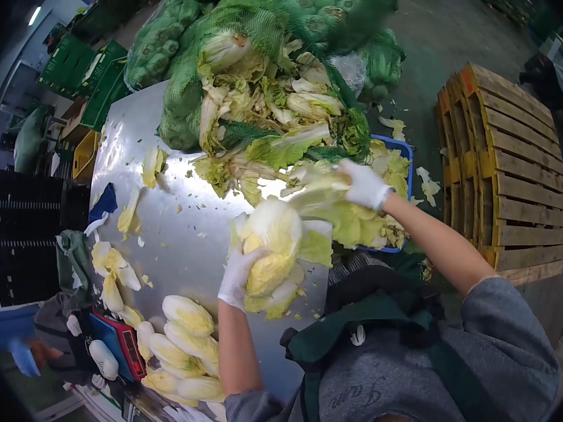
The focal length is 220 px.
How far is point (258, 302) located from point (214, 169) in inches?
14.46

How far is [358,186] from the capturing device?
373mm

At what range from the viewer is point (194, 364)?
1.806 ft

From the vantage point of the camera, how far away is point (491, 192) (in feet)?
2.125

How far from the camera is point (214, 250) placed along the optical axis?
0.591 metres

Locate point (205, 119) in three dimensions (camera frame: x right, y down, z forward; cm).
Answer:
(-18.6, -22.1, 46.8)

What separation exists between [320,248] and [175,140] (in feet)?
1.696

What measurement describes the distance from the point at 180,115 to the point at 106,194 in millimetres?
579

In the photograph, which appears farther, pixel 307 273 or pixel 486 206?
pixel 486 206

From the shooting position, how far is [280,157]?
0.542m

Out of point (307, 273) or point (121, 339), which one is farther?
point (121, 339)

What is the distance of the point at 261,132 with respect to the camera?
19.61 inches

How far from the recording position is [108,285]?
64.6 cm

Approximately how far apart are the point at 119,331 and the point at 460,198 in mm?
1841

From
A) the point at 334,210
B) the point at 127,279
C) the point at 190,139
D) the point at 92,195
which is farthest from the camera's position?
the point at 92,195

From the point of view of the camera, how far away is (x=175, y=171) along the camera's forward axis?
0.643 m

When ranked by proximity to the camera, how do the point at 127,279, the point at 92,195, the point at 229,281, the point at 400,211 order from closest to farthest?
the point at 400,211 → the point at 229,281 → the point at 127,279 → the point at 92,195

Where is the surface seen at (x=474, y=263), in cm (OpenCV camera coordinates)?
(31.1, 8.4, 23.5)

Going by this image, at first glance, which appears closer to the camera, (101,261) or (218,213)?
(218,213)

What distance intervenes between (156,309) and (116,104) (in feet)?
3.372

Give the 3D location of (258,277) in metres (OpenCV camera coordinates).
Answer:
(-0.040, 0.115, 0.358)

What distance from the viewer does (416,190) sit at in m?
1.254

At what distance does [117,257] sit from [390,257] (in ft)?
4.980
